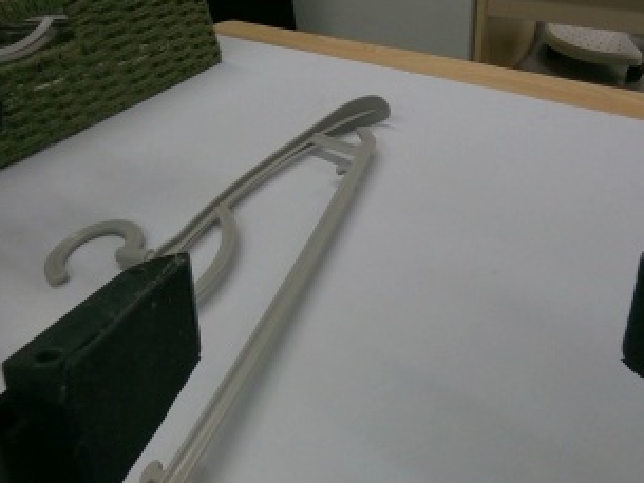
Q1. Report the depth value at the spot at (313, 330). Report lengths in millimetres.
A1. 255 mm

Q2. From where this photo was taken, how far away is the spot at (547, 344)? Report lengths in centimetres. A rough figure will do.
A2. 22 cm

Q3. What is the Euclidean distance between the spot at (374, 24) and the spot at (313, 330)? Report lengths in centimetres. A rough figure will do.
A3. 157 cm

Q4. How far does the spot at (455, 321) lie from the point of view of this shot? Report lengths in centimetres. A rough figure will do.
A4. 24 cm

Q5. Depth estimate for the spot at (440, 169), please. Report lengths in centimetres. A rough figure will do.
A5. 35 cm

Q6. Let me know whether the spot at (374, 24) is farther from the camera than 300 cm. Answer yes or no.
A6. no

